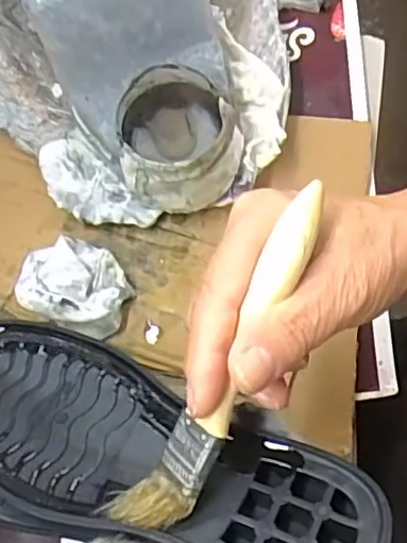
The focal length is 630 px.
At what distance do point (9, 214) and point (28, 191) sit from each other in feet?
0.065

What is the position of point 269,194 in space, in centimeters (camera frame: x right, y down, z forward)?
(2.5, -2.9, 23.9)

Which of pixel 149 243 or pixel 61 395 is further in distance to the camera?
pixel 149 243

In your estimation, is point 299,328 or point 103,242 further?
point 103,242

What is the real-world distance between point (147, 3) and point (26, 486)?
25.7 cm

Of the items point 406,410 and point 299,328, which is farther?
point 406,410

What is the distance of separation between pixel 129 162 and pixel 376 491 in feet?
0.780

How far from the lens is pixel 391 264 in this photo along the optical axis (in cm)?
23.5

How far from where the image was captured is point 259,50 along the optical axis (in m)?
0.439

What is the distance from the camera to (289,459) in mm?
249

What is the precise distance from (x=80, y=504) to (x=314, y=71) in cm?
35.0

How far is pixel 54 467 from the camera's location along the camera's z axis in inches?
10.61

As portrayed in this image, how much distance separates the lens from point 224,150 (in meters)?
0.377

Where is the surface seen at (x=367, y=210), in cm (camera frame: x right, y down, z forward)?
(6.5, -2.4, 24.4)

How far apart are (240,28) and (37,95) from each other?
15.2 centimetres

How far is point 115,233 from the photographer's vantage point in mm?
429

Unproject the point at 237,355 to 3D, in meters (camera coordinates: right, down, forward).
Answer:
(0.011, 0.028, 0.206)

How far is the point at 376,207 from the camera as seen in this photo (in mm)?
246

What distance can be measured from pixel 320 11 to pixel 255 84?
9.9cm

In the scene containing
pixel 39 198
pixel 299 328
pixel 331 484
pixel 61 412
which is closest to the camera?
pixel 299 328

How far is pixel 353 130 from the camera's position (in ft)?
1.449

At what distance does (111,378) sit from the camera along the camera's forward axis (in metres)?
0.297

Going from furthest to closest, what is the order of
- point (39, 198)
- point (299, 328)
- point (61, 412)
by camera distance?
point (39, 198), point (61, 412), point (299, 328)
